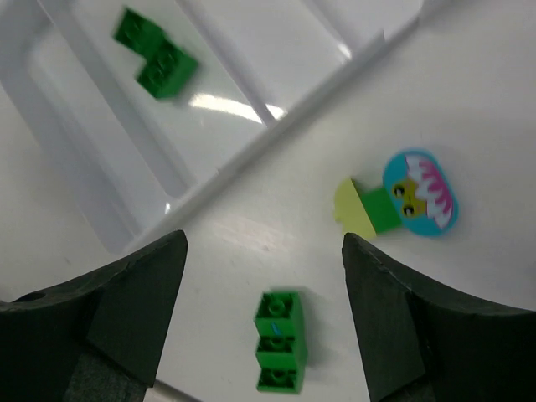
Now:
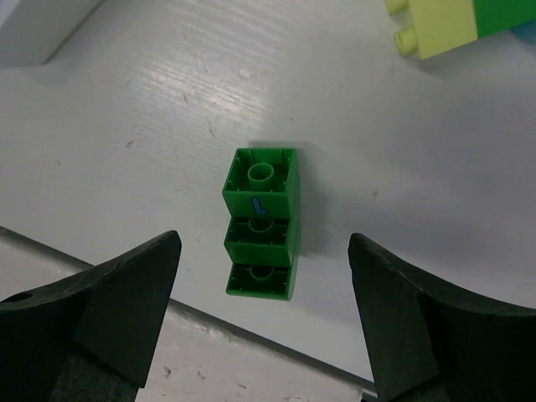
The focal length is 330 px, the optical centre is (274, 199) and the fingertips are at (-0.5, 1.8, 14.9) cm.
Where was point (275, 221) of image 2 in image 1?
[286, 338]
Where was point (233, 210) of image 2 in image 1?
[260, 331]
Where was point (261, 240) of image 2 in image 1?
[277, 350]
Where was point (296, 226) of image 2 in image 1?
[302, 345]
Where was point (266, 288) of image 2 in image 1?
[282, 385]
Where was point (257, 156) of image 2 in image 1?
[275, 296]
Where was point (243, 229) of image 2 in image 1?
[267, 344]
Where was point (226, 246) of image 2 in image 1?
[256, 356]
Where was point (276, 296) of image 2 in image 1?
[289, 390]
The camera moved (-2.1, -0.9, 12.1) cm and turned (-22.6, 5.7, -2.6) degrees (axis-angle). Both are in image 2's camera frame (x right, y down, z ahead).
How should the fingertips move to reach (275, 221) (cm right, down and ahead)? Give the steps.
In image 1: (286, 338)
Lens distortion: small
Corrected for the turn = (286, 338) rotated by (22.6, -5.7, 2.6) degrees = (250, 200)
Disparity in x = 250 − 275 = -25 px
Pixels from centre = 250 − 274 = -24 px
Depth = (focal length × move right − pixels from centre × move ahead) ÷ disparity = (330 × (-2.1) − (-24) × 12.1) ÷ (-25) = (-693 − (-290.4)) ÷ (-25) = -402.6 ÷ (-25) = 16.1 cm
Right of the camera = (x − centre x) × depth ÷ focal length = (275 − 274) × 16.1 ÷ 330 = 0.0 cm
Down from the camera = (y − centre y) × depth ÷ focal length = (221 − 199) × 16.1 ÷ 330 = 1.1 cm
From the fingertips = (right, down, depth) − fingertips = (0.0, 1.1, 16.1) − (-0.5, 1.8, 14.9) = (0.5, -0.7, 1.2) cm
Would closing now pinch that exact spot? maybe
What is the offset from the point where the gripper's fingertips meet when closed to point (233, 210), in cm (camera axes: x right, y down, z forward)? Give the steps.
In image 1: (260, 331)
Lens distortion: small, but the parallax is too slight for a reliable depth
Estimated depth ≈ 16.3 cm
Right of the camera = (x − centre x) × depth ÷ focal length = (233 − 274) × 16.3 ÷ 330 = -2.0 cm
Down from the camera = (y − centre y) × depth ÷ focal length = (210 − 199) × 16.3 ÷ 330 = 0.5 cm
From the fingertips = (right, down, depth) − fingertips = (-2.0, 0.5, 16.3) − (-0.5, 1.8, 14.9) = (-1.5, -1.3, 1.4) cm
Would closing now pinch that exact spot? no
